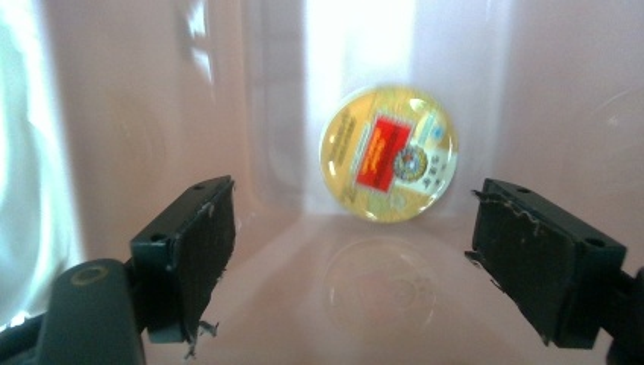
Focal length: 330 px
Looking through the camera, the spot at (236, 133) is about 19.7 centimeters away.
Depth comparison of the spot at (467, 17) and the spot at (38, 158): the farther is the spot at (38, 158).
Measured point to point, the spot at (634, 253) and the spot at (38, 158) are 37.5 centimeters apart.
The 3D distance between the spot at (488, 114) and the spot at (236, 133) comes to 14.5 centimeters.
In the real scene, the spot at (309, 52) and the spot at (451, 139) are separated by 9.0 centimeters, point to point.
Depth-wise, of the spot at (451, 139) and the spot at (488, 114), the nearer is the spot at (451, 139).
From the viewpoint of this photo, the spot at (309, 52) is 18.2 centimeters away.
